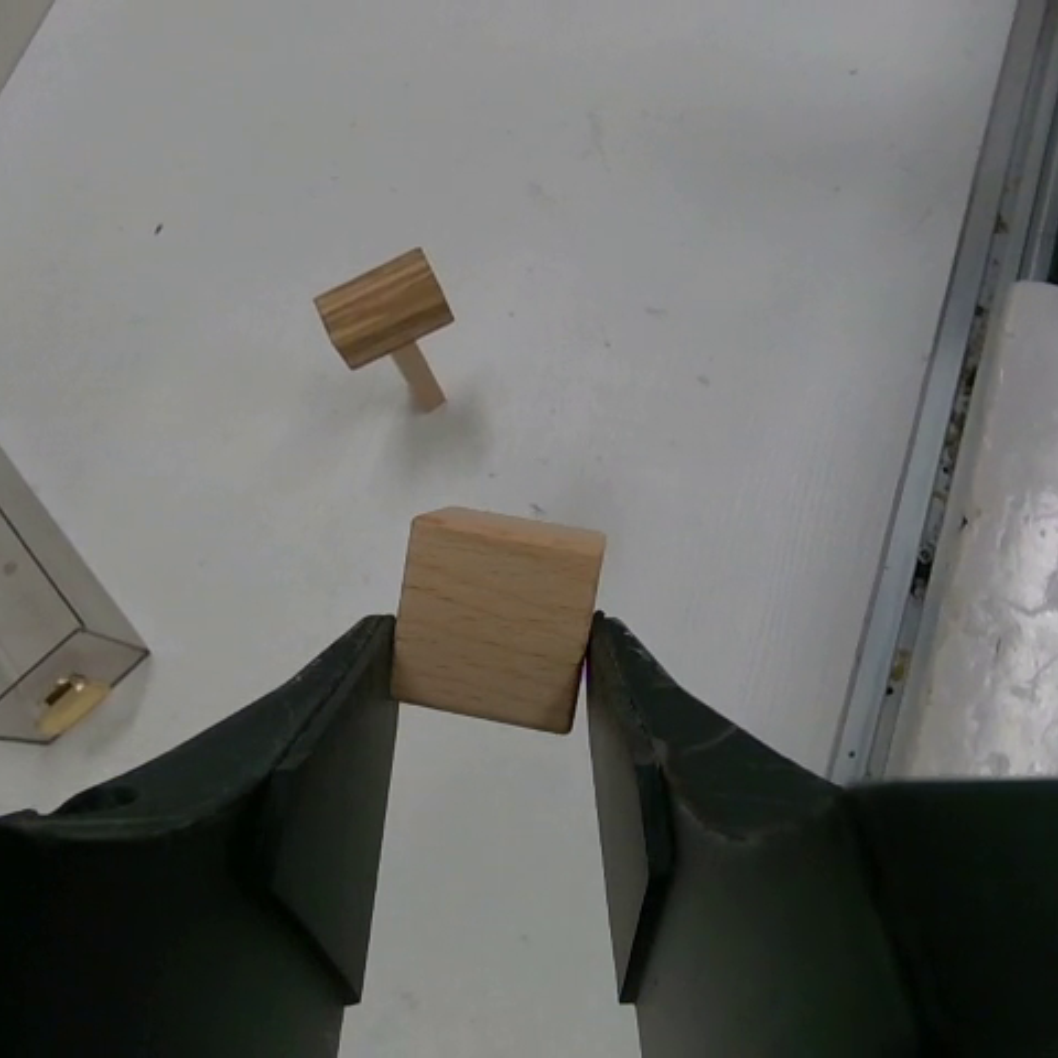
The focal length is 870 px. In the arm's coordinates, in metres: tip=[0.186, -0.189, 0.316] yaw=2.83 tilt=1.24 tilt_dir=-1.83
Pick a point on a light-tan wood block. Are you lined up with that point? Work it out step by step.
Light-tan wood block: at (499, 585)
Spot straight below the gripper: (488, 635)
Error right in the image ≈ 0.005 m
Error up in the image ≈ 0.004 m
Image right, in the arm's axes = (cos(yaw), sin(yaw)) = (cos(2.83), sin(2.83)) = (-0.952, 0.307)
Image up, in the arm's axes = (-sin(yaw), cos(yaw)) = (-0.307, -0.952)
Move = error right × image right + error up × image up = 0.005 × (-0.952, 0.307) + 0.004 × (-0.307, -0.952) = (-0.006, -0.002) m
Goal = tip + move = (0.186, -0.189) + (-0.006, -0.002) = (0.180, -0.191) m
Length of the move = √((-0.006)² + (-0.002)²) = 0.006 m
Lined up (within 0.02 m)? 0.006 < 0.02, so yes
